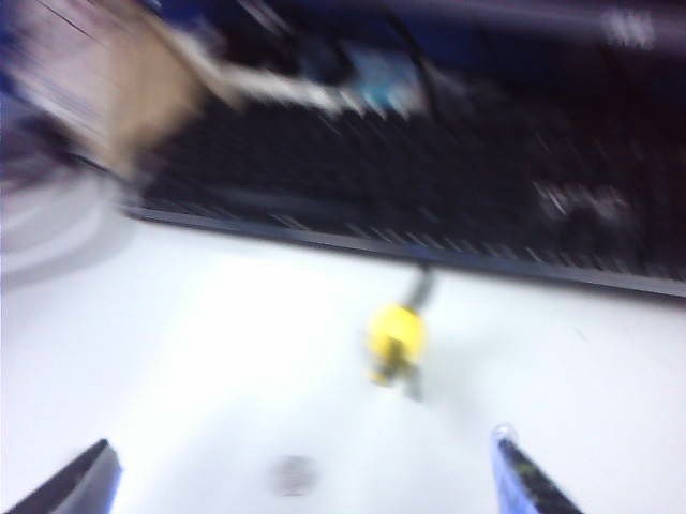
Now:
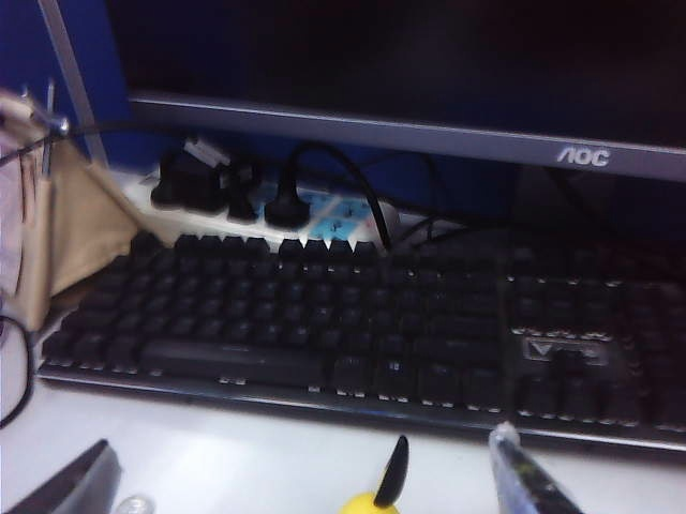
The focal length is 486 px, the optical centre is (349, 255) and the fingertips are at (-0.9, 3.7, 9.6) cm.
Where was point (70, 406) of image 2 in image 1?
[160, 239]
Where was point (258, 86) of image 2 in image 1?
out of view
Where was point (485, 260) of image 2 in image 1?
[523, 128]
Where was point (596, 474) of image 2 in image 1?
[590, 309]
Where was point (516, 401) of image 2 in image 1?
[531, 249]
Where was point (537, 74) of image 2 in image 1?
out of view
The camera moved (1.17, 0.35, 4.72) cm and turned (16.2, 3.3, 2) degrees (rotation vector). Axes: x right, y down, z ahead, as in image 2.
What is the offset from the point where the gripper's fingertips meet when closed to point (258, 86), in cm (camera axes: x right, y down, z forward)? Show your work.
In image 1: out of view, so can't triangulate
Depth by eye ≈ 30.1 cm
Right of the camera = (x − centre x) × depth ÷ focal length = (258 − 349) × 30.1 ÷ 486 = -5.6 cm
Down from the camera = (y − centre y) × depth ÷ focal length = (86 − 255) × 30.1 ÷ 486 = -10.5 cm
From the fingertips = (right, down, depth) − fingertips = (-5.6, -10.5, 30.1) − (-0.9, 3.7, 9.6) = (-4.7, -14.2, 20.5) cm
Between the fingers? no
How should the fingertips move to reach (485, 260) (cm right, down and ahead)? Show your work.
In image 1: (523, 128)
Lens distortion: small
Corrected for the turn = (523, 128) rotated by (-16.2, -3.3, -2) degrees = (485, 264)
Shift in y = 264 − 260 = 4 px, too small to triangulate
Depth by eye ≈ 32.2 cm
Right of the camera = (x − centre x) × depth ÷ focal length = (485 − 349) × 32.2 ÷ 486 = 9.0 cm
Down from the camera = (y − centre y) × depth ÷ focal length = (260 − 255) × 32.2 ÷ 486 = 0.3 cm
From the fingertips = (right, down, depth) − fingertips = (9.0, 0.3, 32.2) − (-0.9, 3.7, 9.6) = (9.9, -3.4, 22.6) cm
Between the fingers? no
